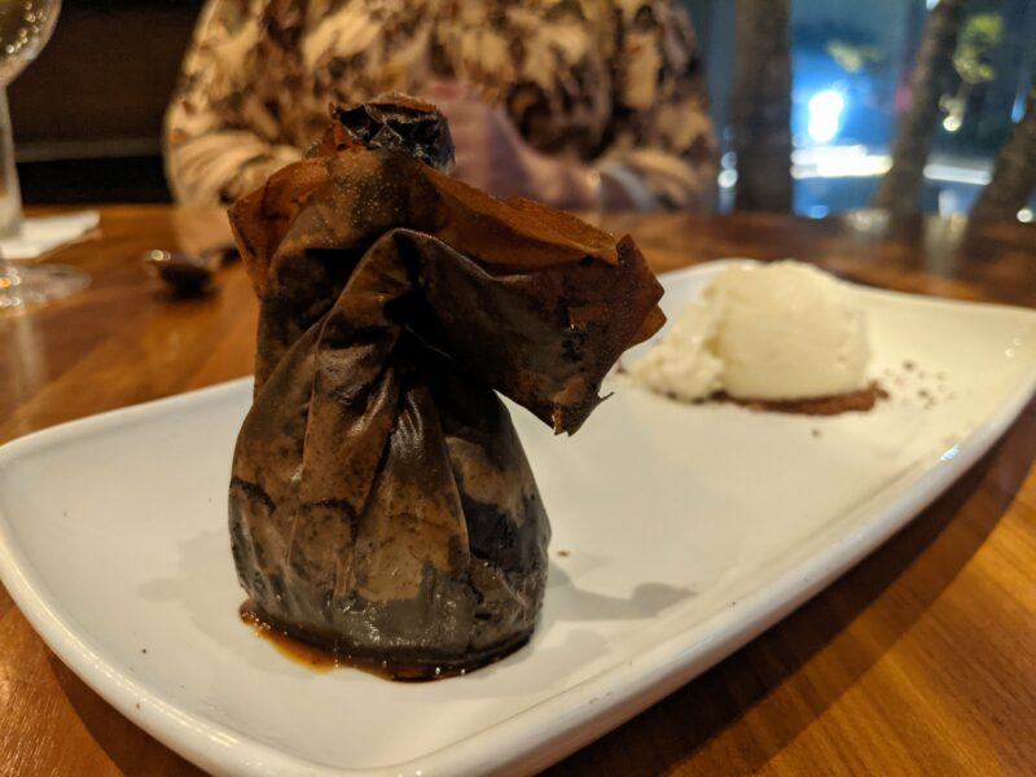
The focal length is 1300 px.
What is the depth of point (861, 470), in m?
0.319
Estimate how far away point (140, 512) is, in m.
0.267
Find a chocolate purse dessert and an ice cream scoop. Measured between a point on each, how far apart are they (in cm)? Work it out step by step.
Chocolate purse dessert: pixel (412, 390), depth: about 23.0 cm
Ice cream scoop: pixel (764, 338), depth: about 38.4 cm
Gap in the image plane: about 9.2 cm
Depth gap = 38.4 - 23.0 = 15.4 cm
Distance = sqrt(gap in the image plane^2 + depth gap^2) = sqrt(9.2^2 + 15.4^2) = 17.9 cm
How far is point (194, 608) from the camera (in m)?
0.240
